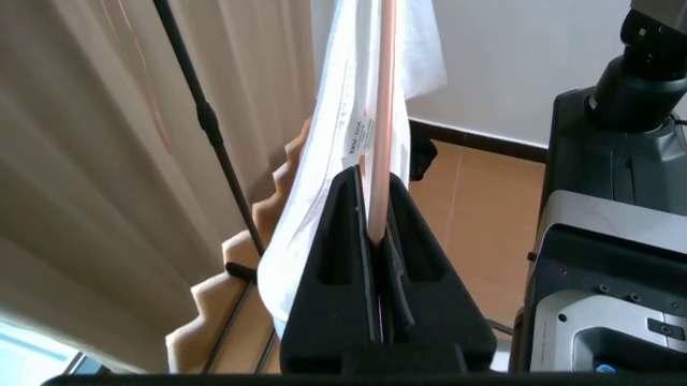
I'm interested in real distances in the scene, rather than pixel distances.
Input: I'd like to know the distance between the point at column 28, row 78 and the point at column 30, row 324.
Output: 43.5 centimetres
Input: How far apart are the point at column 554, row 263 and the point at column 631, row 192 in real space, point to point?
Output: 12.6 centimetres
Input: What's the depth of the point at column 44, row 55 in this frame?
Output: 59.2 centimetres
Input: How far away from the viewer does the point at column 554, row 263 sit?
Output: 37.7 centimetres
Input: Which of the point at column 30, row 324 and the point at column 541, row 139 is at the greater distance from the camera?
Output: the point at column 541, row 139
